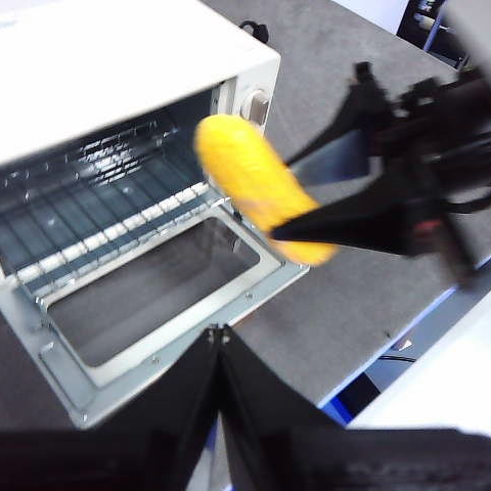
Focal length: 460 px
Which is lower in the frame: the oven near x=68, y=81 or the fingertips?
the fingertips
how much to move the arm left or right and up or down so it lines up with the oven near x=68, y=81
left 0.132 m, then up 0.063 m
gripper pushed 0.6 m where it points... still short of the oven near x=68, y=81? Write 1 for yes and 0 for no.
0
